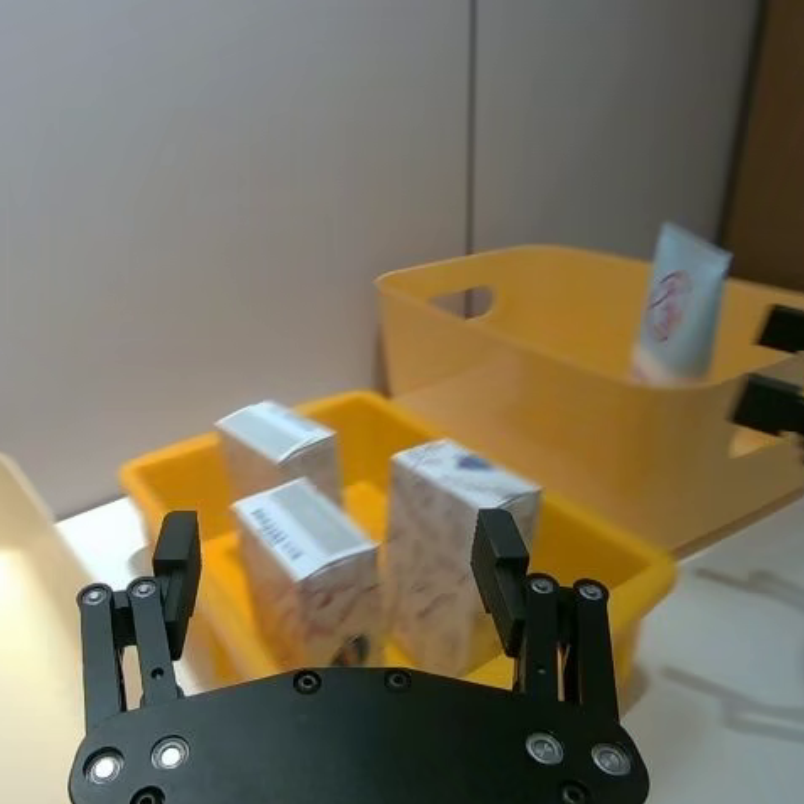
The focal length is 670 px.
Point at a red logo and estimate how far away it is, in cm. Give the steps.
Pixel: (671, 294)
Endpoints: (656, 336), (677, 272)
Size in pixels = √((677 - 656)² + (336 - 272)²) = 67 px
Actual size ≈ 3.6 cm
Distance from the camera = focal length × actual size / size in pixels = 670 × 3.6 / 67 = 36.0 cm
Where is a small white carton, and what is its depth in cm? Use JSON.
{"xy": [307, 557], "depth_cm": 25.1}
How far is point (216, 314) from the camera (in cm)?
49.2
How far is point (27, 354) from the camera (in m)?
0.425
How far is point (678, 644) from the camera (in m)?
0.334
